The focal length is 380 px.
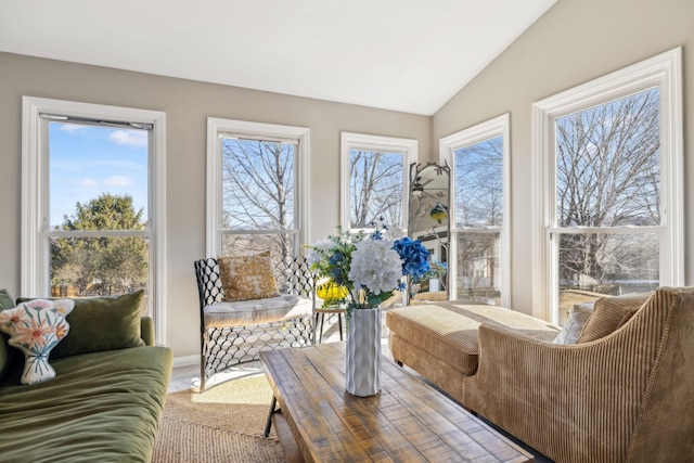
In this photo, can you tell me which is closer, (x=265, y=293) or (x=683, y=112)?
(x=683, y=112)

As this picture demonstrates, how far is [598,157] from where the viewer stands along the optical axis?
8.68 ft

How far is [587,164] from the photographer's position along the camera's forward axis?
2.73 meters

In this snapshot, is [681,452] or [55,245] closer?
[681,452]

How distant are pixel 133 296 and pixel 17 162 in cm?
150

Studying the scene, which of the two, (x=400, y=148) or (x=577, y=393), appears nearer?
(x=577, y=393)

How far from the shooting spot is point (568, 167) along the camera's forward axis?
286 centimetres

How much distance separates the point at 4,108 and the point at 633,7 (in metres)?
4.29

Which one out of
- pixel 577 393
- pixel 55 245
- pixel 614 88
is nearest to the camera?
pixel 577 393

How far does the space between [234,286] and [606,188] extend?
287cm

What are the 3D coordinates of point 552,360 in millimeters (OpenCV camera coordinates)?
(870, 546, 1600)

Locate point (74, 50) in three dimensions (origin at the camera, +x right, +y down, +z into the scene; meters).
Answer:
(-2.01, -1.34, 2.79)

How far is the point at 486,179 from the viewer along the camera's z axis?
3.64 meters

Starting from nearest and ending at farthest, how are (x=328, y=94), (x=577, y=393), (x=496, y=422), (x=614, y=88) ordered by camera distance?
1. (x=577, y=393)
2. (x=496, y=422)
3. (x=614, y=88)
4. (x=328, y=94)

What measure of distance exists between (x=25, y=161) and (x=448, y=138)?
3673 millimetres

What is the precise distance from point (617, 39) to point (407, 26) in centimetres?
141

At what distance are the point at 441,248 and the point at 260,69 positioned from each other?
8.15 ft

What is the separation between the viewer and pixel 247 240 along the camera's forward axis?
3.58 meters

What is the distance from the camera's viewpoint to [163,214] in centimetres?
315

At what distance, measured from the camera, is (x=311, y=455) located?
1.18 metres

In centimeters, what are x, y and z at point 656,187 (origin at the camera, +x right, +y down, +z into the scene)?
(188, -27, 230)

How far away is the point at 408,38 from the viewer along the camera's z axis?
3049 mm

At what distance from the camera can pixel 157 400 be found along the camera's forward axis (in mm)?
1646
